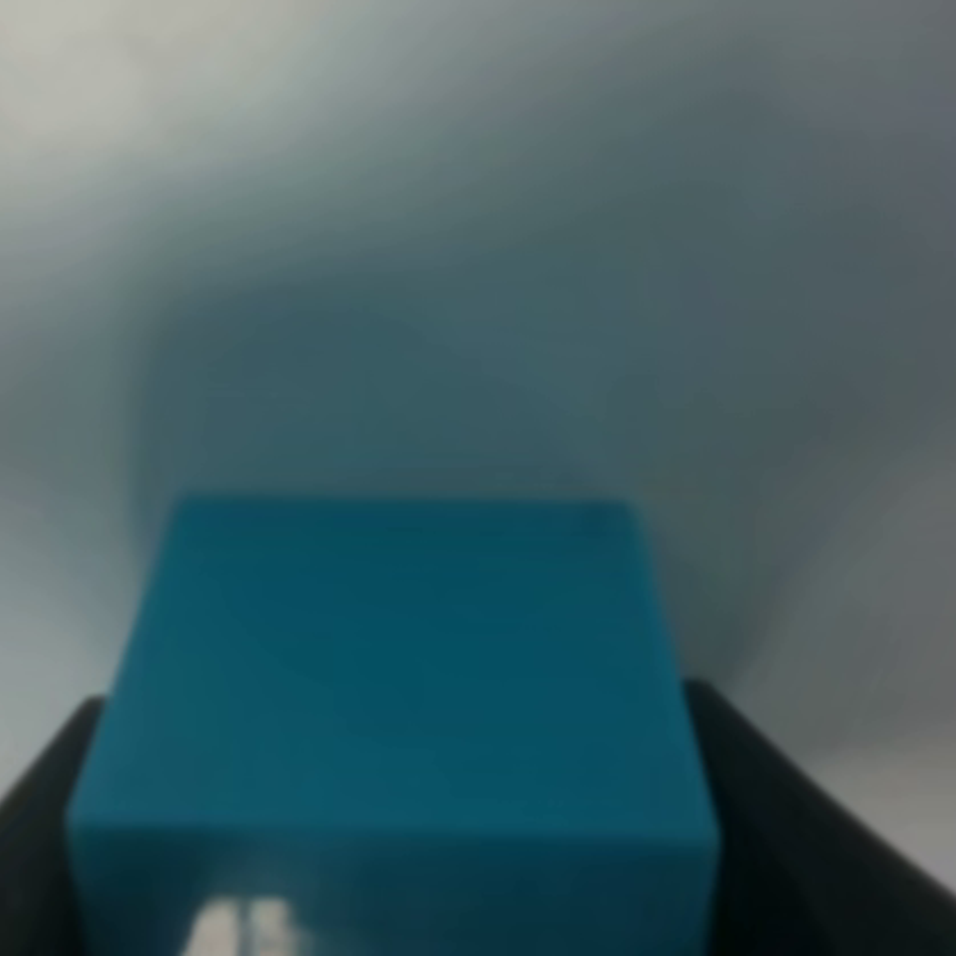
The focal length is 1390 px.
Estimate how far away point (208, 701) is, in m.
0.10
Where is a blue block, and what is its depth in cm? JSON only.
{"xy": [395, 733], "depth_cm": 9.9}
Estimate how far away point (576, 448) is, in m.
0.12
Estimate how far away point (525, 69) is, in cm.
10.6
